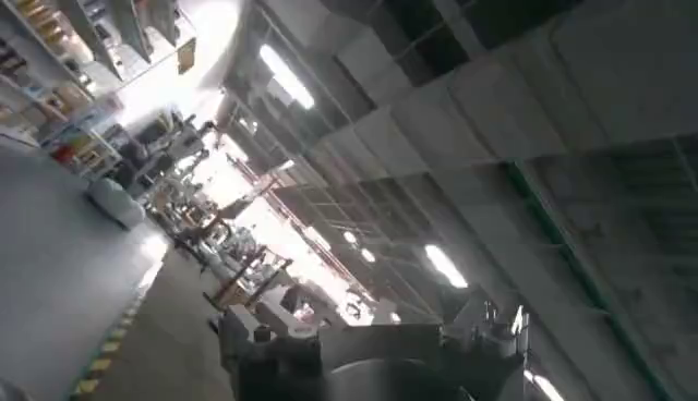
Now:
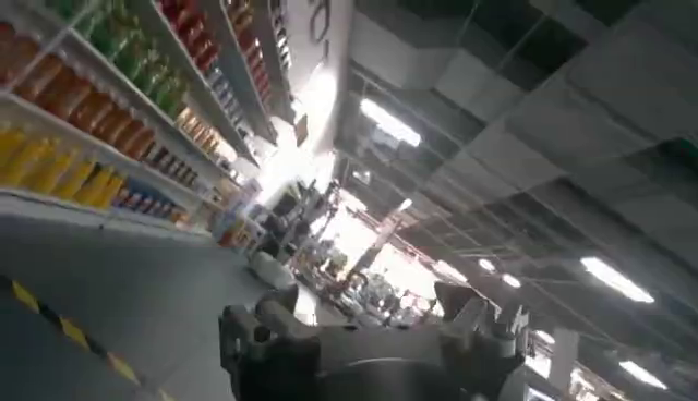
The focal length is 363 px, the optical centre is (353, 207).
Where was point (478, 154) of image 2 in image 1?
[363, 132]
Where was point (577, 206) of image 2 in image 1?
[433, 201]
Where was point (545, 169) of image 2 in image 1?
[414, 162]
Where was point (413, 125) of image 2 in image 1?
[309, 88]
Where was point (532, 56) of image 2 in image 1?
[428, 55]
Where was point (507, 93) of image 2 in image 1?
[400, 83]
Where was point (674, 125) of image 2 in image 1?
[511, 150]
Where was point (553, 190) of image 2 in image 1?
[418, 182]
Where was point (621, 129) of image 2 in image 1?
[476, 142]
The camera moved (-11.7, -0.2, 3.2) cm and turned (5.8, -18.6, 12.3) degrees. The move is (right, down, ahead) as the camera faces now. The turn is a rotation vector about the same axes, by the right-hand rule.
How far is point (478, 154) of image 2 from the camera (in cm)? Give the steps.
In image 1: (363, 132)
Lens distortion: small
With the camera's turn undone = (363, 132) rotated by (-5.8, 18.6, -12.3) degrees = (471, 153)
Parallax in x = 471 - 478 = -7 px, too small to triangulate
Depth by eye ~ 536.1 cm
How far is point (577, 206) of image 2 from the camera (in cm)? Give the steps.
In image 1: (433, 201)
Lens distortion: small
With the camera's turn undone = (433, 201) rotated by (-5.8, 18.6, -12.3) degrees = (571, 206)
Parallax in x = 571 - 577 = -6 px, too small to triangulate
Depth by eye ~ 533.4 cm
